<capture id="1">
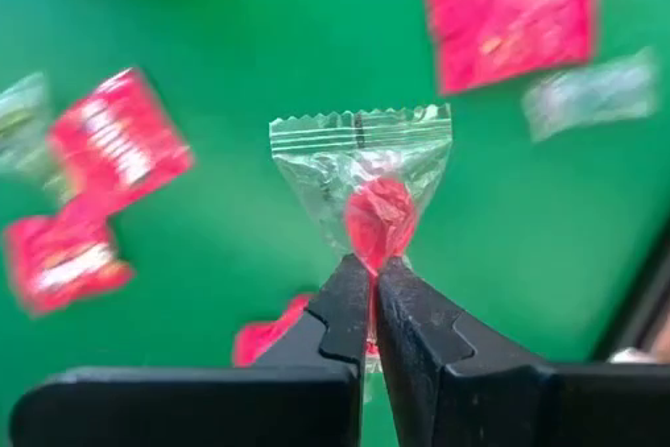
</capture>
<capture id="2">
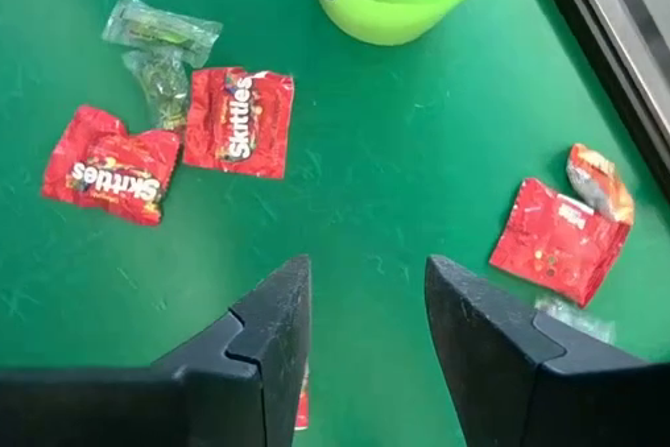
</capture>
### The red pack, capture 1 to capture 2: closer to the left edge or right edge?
Right edge

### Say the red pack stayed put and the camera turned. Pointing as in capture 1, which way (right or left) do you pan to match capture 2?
Left

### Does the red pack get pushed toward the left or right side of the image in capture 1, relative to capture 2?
Left

